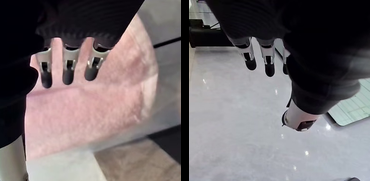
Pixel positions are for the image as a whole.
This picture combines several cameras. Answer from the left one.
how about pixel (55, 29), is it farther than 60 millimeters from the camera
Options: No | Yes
Yes
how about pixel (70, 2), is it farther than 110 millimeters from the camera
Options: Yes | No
No
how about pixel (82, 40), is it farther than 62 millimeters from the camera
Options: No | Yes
Yes
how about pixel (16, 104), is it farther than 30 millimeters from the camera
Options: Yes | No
Yes
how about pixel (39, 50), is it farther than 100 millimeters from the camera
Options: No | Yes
No
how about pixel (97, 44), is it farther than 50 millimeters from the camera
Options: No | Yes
Yes
